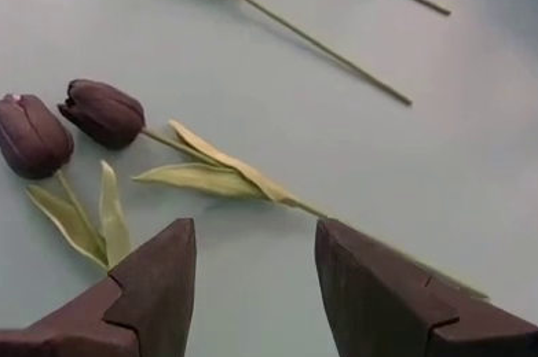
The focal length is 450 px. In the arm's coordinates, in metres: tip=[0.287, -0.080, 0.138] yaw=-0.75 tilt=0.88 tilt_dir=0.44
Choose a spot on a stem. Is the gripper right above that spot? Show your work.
Stem: at (369, 77)
Where the gripper would land: (125, 314)
Offset right in the picture ≈ 0.188 m
Offset up in the picture ≈ 0.201 m
Picture right, in the arm's axes = (cos(yaw), sin(yaw)) = (cos(-0.75), sin(-0.75)) = (0.732, -0.682)
Picture up, in the arm's axes = (-sin(yaw), cos(yaw)) = (0.682, 0.732)
Move = offset right × picture right + offset up × picture up = 0.188 × (0.732, -0.682) + 0.201 × (0.682, 0.732) = (0.275, 0.019) m
Goal = tip + move = (0.287, -0.080) + (0.275, 0.019) = (0.562, -0.061) m
Distance to move = √(0.275² + 0.019²) = 0.276 m
Lined up (within 0.02 m)? 0.276 ≥ 0.02, so no
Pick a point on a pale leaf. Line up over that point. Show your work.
Pale leaf: at (114, 229)
Where the gripper would land: (125, 314)
Offset right in the picture ≈ -0.014 m
Offset up in the picture ≈ 0.037 m
Picture right, in the arm's axes = (cos(yaw), sin(yaw)) = (cos(-0.75), sin(-0.75)) = (0.732, -0.682)
Picture up, in the arm's axes = (-sin(yaw), cos(yaw)) = (0.682, 0.732)
Move = offset right × picture right + offset up × picture up = -0.014 × (0.732, -0.682) + 0.037 × (0.682, 0.732) = (0.015, 0.037) m
Goal = tip + move = (0.287, -0.080) + (0.015, 0.037) = (0.302, -0.043) m
Distance to move = √(0.015² + 0.037²) = 0.040 m
Already lined up (within 0.02 m)? 0.040 ≥ 0.02, so no
